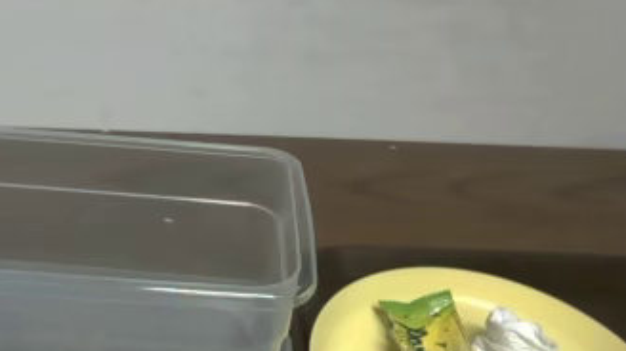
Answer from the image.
If you stretched a string from pixel column 422, row 165 straight to pixel column 598, row 176, how long would it be? Report lengths in metres.

0.174m

If you stretched a string from pixel column 556, row 262 straight to pixel column 107, row 327, how long would it be? Report lengths in metres.

0.342m

If you stretched a string from pixel column 113, row 187 straight to pixel column 113, row 336, how long would it be? Report lengths in metres.

0.130m

Which is the closer of the two, pixel column 556, row 262 or pixel column 189, row 27?

pixel column 556, row 262

Which has the lower depth value, pixel column 422, row 165 or pixel column 107, row 327?

pixel column 107, row 327

I want to know how far pixel column 113, row 187 is from the camera. Report lengths in metres.

0.348m

Where along the depth axis is pixel column 598, row 176, counting from the camera? Report lengths in metres.

0.636m

Guess how far pixel column 113, row 336 is from the lens. Report lengths in metres.

0.238m

